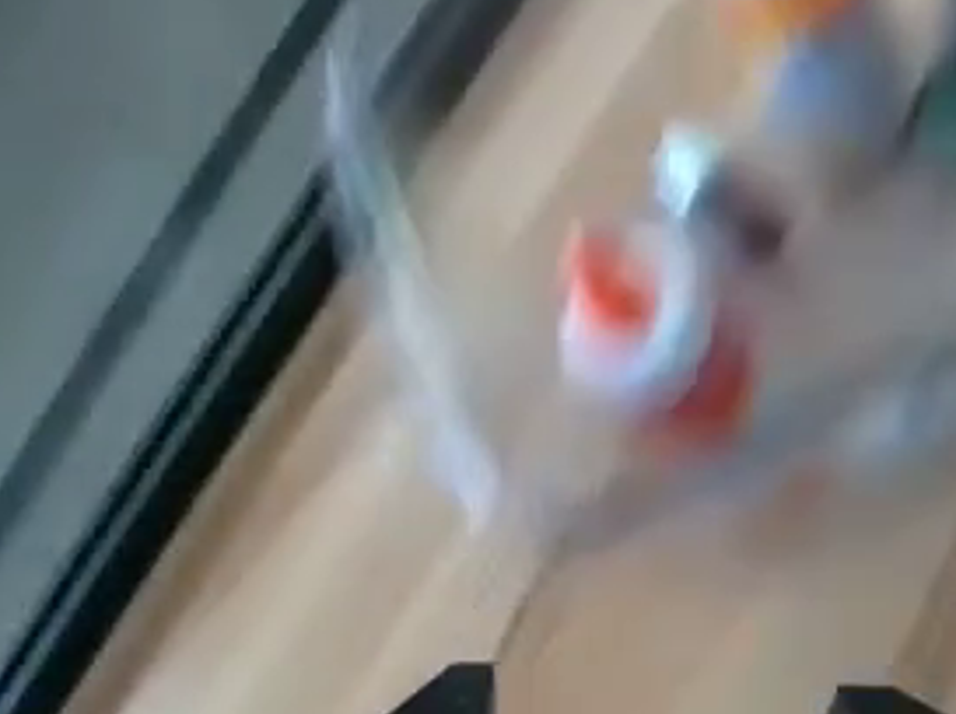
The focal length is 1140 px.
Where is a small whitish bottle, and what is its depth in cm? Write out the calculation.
Pixel: (786, 1)
Edges: (744, 31), (884, 0)
Span in the image = sqrt((884 - 744)^2 + (31 - 0)^2) = 143 px
Physical span: about 3.3 cm
Depth = focal length * physical span / span in the image = 1140 * 3.3 / 143 = 26.3 cm
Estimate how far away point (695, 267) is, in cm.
22.2
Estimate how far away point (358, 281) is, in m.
0.387
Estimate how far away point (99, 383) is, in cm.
166.1
